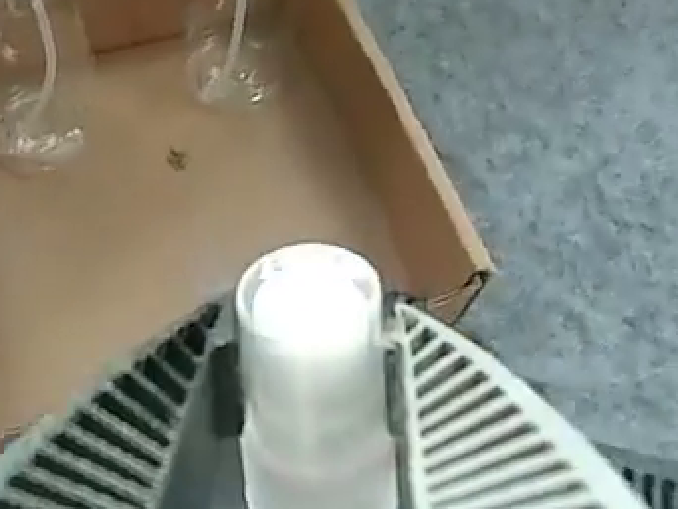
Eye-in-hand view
> Order point <514, 32> and point <326, 258> by distance to the camera: which is closest?
I'd say point <326, 258>.
> Order point <308, 159> and point <199, 438> by distance to the camera: which is closest?
I'd say point <199, 438>.
> Order point <20, 133> and point <506, 428> by distance to the camera: which is closest?
I'd say point <506, 428>.
> how far is point <514, 32> from point <506, 428> in real life
My estimate is 0.368 metres.
